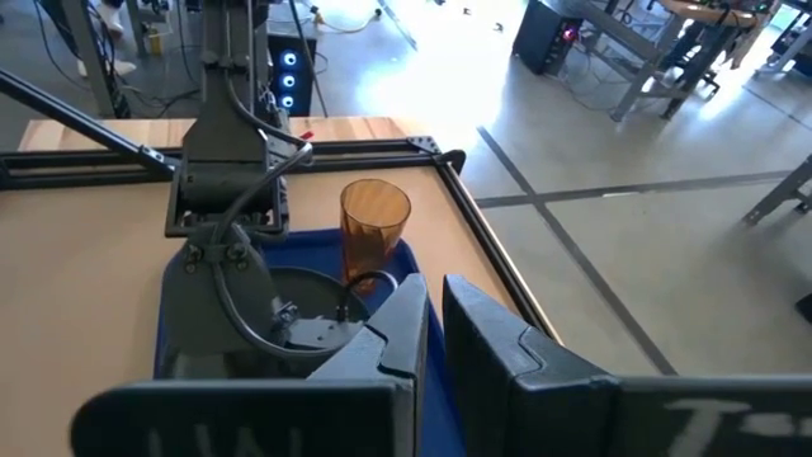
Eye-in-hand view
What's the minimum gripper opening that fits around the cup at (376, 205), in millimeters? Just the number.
77
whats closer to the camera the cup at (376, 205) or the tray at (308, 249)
cup
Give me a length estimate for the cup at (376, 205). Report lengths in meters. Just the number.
0.123
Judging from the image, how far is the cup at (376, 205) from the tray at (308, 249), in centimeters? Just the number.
17.1
